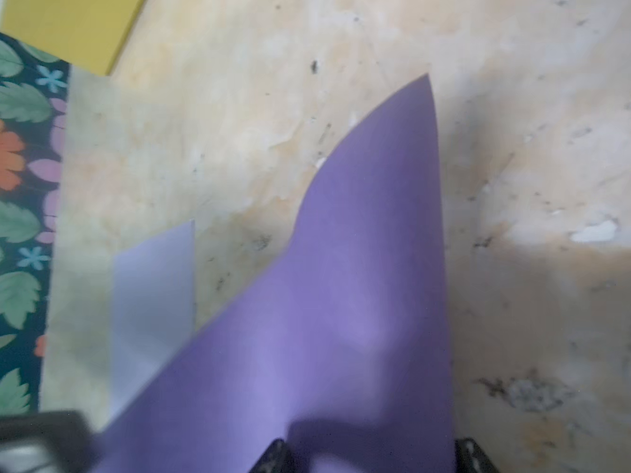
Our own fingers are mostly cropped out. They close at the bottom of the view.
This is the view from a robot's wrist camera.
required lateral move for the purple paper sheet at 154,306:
left
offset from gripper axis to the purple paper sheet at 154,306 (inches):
left 6.2 / down 1.5
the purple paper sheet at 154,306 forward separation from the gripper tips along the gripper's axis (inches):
5.5
